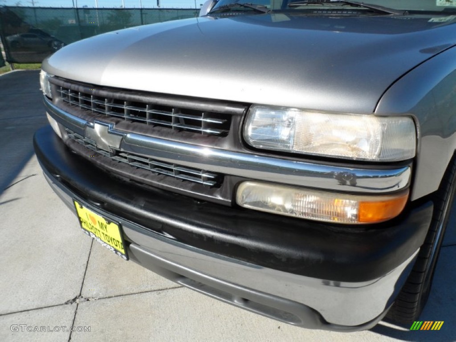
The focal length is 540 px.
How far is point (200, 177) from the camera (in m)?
1.865
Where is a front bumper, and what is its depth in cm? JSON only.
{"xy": [250, 247], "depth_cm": 165.1}
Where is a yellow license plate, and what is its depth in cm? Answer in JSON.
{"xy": [101, 230], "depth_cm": 209.3}
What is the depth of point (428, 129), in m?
1.650
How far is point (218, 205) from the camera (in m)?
1.802
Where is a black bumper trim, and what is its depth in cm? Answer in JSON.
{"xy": [244, 225], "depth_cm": 169.7}
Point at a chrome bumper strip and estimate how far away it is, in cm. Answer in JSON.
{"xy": [251, 163], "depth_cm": 167.8}
